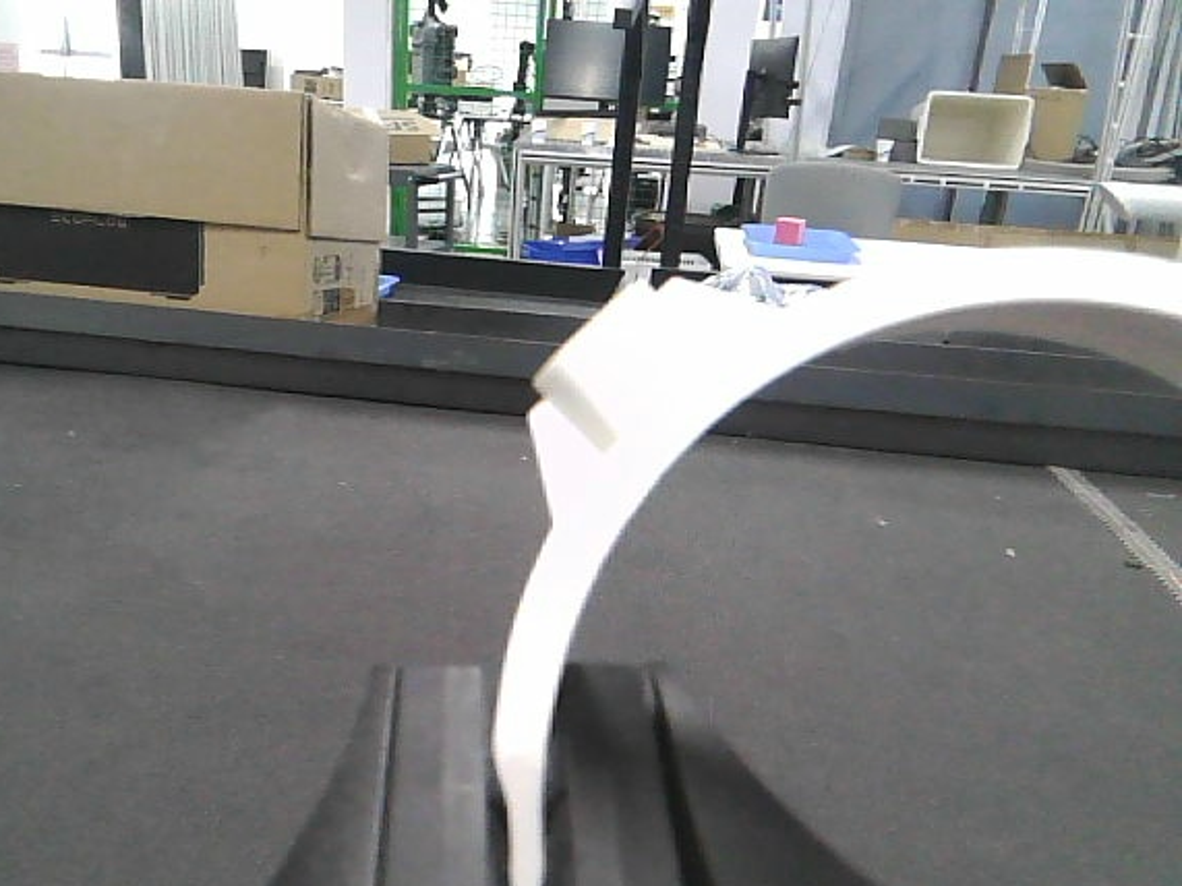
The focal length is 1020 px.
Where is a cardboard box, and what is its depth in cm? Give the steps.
Position in the image: (210, 197)
Opposite edges: (117, 298), (134, 81)
Apparent size = sqrt((134 - 117)^2 + (298 - 81)^2) = 218 px
Physical size: about 21.4 cm
Depth = focal length * physical size / apparent size = 1020 * 21.4 / 218 = 100.1 cm
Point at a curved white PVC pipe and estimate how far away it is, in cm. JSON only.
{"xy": [646, 377], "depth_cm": 12.1}
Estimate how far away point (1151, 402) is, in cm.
92.4
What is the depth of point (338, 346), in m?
1.02
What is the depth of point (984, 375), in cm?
110.2
